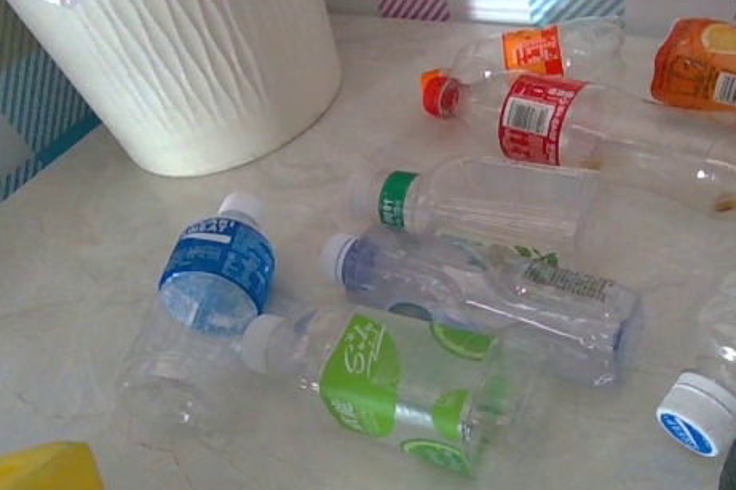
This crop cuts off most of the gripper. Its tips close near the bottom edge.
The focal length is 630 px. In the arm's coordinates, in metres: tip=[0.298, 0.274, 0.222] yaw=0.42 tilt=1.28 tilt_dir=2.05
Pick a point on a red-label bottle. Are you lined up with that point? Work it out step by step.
Red-label bottle: pixel (601, 130)
Where the gripper would land, going straight down: below the image
Error right in the image ~ 0.091 m
Error up in the image ~ 0.286 m
Image right, in the arm's axes = (cos(yaw), sin(yaw)) = (cos(0.42), sin(0.42)) = (0.913, 0.408)
Image up, in the arm's axes = (-sin(yaw), cos(yaw)) = (-0.408, 0.913)
Move = error right * image right + error up * image up = 0.091 * (0.913, 0.408) + 0.286 * (-0.408, 0.913) = (-0.034, 0.298) m
Goal = tip + move = (0.298, 0.274) + (-0.034, 0.298) = (0.264, 0.572) m
Distance to move = sqrt((-0.034)**2 + 0.298**2) = 0.300 m
Lined up (within 0.02 m)? 0.300 >= 0.02, so no
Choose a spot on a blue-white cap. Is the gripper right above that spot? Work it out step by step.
Blue-white cap: pixel (703, 415)
Where the gripper would land, going straight down: below the image
Error right in the image ~ 0.090 m
Error up in the image ~ 0.097 m
Image right, in the arm's axes = (cos(yaw), sin(yaw)) = (cos(0.42), sin(0.42)) = (0.913, 0.408)
Image up, in the arm's axes = (-sin(yaw), cos(yaw)) = (-0.408, 0.913)
Move = error right * image right + error up * image up = 0.090 * (0.913, 0.408) + 0.097 * (-0.408, 0.913) = (0.043, 0.125) m
Goal = tip + move = (0.298, 0.274) + (0.043, 0.125) = (0.341, 0.399) m
Distance to move = sqrt(0.043**2 + 0.125**2) = 0.132 m
Lined up (within 0.02 m)? 0.132 >= 0.02, so no
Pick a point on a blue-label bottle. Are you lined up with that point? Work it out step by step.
Blue-label bottle: pixel (213, 278)
Where the gripper would land, going straight down: below the image
Error right in the image ~ -0.147 m
Error up in the image ~ 0.205 m
Image right, in the arm's axes = (cos(yaw), sin(yaw)) = (cos(0.42), sin(0.42)) = (0.913, 0.408)
Image up, in the arm's axes = (-sin(yaw), cos(yaw)) = (-0.408, 0.913)
Move = error right * image right + error up * image up = -0.147 * (0.913, 0.408) + 0.205 * (-0.408, 0.913) = (-0.218, 0.127) m
Goal = tip + move = (0.298, 0.274) + (-0.218, 0.127) = (0.080, 0.401) m
Distance to move = sqrt((-0.218)**2 + 0.127**2) = 0.252 m
Lined up (within 0.02 m)? 0.252 >= 0.02, so no
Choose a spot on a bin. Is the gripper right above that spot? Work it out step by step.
Bin: pixel (171, 27)
Where the gripper would land, going straight down: below the image
Error right in the image ~ -0.181 m
Error up in the image ~ 0.378 m
Image right, in the arm's axes = (cos(yaw), sin(yaw)) = (cos(0.42), sin(0.42)) = (0.913, 0.408)
Image up, in the arm's axes = (-sin(yaw), cos(yaw)) = (-0.408, 0.913)
Move = error right * image right + error up * image up = -0.181 * (0.913, 0.408) + 0.378 * (-0.408, 0.913) = (-0.319, 0.271) m
Goal = tip + move = (0.298, 0.274) + (-0.319, 0.271) = (-0.021, 0.545) m
Distance to move = sqrt((-0.319)**2 + 0.271**2) = 0.419 m
Lined up (within 0.02 m)? 0.419 >= 0.02, so no
